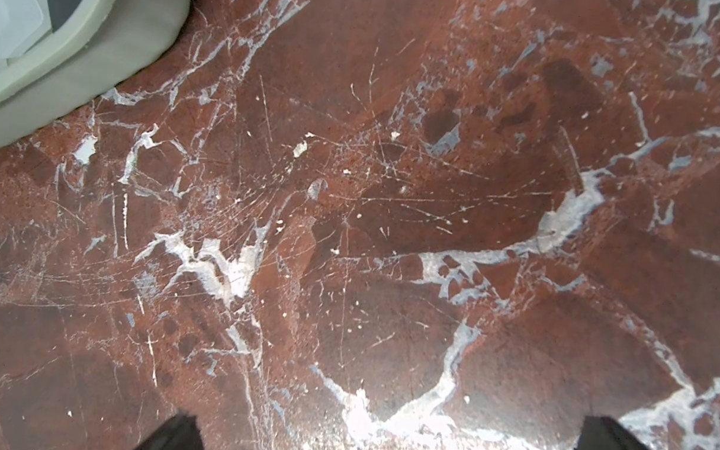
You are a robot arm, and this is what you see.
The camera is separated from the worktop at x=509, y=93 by 7 in.
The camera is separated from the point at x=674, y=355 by 6 in.
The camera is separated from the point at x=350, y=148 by 8 in.
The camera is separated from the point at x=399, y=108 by 8 in.
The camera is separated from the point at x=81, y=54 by 8 in.
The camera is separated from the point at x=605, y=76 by 6 in.
